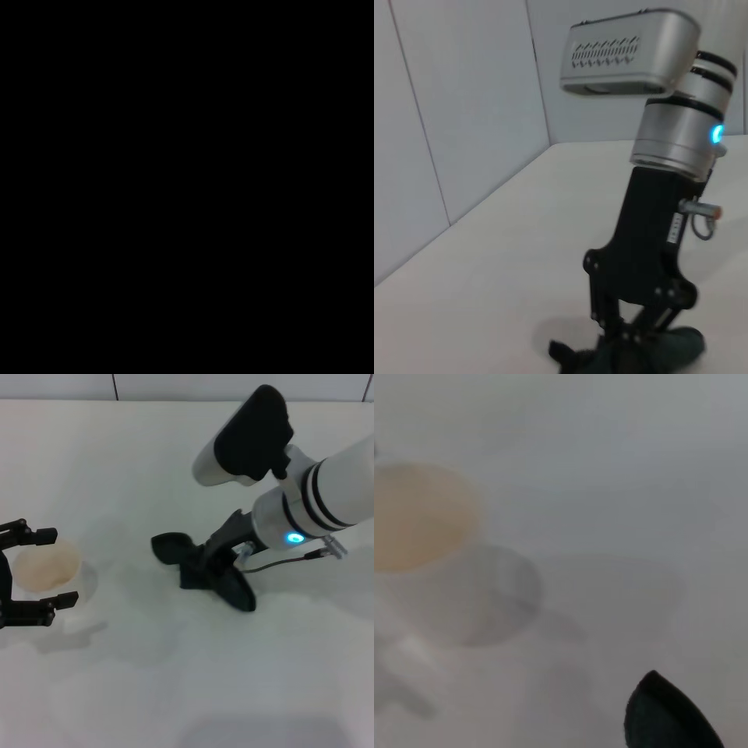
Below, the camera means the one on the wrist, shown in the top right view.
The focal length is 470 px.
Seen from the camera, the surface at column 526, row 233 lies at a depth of 647 mm.
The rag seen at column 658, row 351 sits 334 mm from the camera.
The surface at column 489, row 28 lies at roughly 790 mm from the camera.
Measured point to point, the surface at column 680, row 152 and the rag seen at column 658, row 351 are 139 mm apart.
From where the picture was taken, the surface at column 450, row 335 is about 464 mm away.
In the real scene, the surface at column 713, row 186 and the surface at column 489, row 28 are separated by 439 mm, point to point.
